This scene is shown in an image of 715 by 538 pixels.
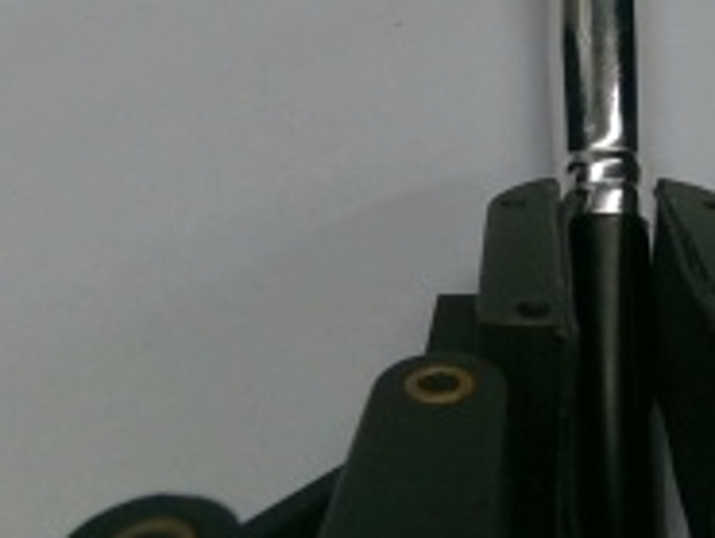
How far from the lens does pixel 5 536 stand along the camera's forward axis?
11.4 centimetres

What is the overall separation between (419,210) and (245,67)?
0.117 ft

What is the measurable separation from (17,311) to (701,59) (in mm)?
103

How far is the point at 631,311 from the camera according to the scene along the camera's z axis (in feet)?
0.289

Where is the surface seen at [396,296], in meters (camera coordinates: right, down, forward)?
(0.006, 0.004, 0.115)

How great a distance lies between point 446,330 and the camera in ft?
0.281

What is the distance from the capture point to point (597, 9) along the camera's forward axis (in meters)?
0.098

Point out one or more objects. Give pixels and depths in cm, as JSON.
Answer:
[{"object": "make-up brush", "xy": [593, 32], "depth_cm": 9.8}]

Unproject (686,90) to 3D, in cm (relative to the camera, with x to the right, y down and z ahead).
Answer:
(4.9, -2.6, 11.8)

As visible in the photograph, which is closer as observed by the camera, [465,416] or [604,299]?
[465,416]

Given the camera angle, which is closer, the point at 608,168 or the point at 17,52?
the point at 608,168

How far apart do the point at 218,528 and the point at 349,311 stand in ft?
0.188

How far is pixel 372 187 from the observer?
12.1 cm

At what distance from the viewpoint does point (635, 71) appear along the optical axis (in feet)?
0.327

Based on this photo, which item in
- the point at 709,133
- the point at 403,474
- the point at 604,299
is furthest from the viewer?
the point at 709,133

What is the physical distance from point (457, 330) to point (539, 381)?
15mm

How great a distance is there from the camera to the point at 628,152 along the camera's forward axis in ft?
0.306

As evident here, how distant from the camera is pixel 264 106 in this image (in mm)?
128
